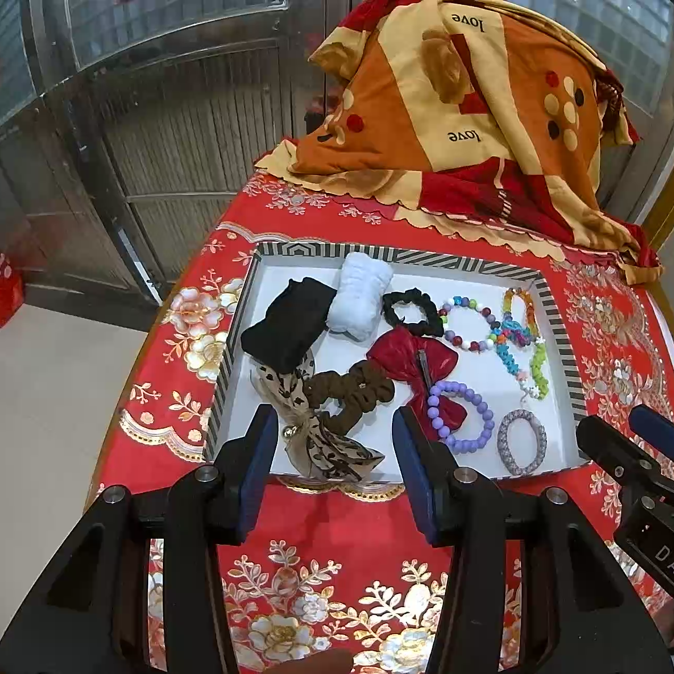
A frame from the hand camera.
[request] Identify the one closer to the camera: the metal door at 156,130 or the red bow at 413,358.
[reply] the red bow
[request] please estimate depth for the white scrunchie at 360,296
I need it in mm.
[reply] 281 mm
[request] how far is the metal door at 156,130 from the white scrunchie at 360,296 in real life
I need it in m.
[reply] 0.810 m
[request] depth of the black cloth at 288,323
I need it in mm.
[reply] 262 mm
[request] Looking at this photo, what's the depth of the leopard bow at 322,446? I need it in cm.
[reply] 21.7 cm
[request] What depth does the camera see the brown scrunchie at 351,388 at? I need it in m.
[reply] 0.256 m
